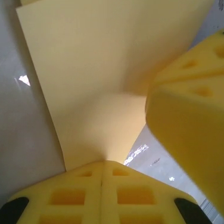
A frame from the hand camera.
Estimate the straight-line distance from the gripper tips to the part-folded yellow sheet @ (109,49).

5.1 cm

